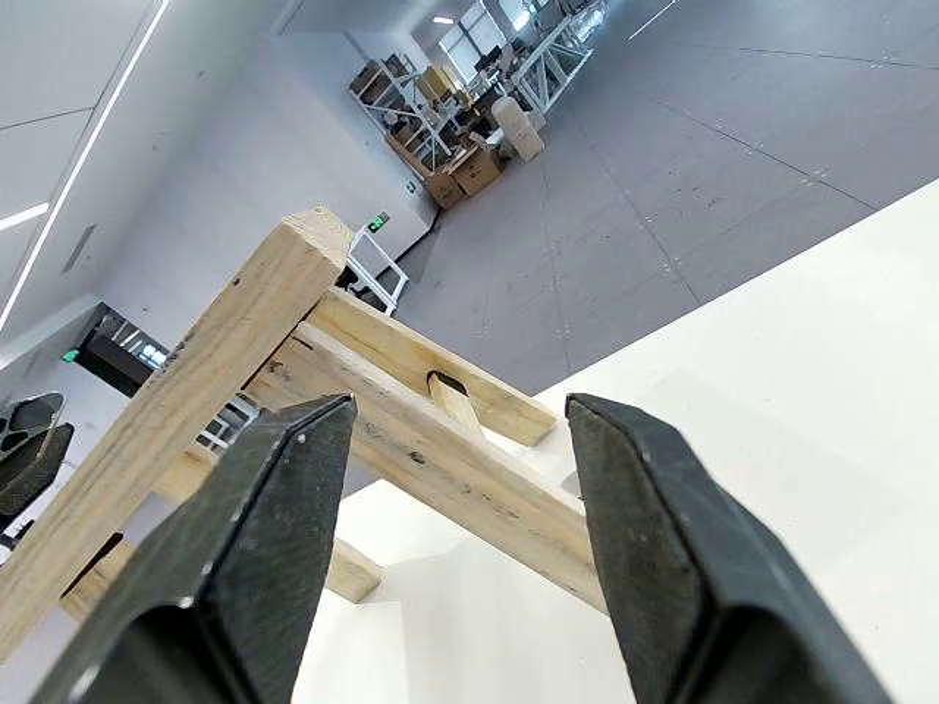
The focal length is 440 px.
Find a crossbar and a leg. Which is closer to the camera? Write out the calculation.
Crossbar: pixel (442, 456), depth ~ 19.1 cm
Leg: pixel (192, 382), depth ~ 16.3 cm
Depths: 16.3 < 19.1
Closer: leg
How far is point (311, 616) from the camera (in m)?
0.08
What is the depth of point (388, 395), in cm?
17.5
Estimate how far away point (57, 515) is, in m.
0.18
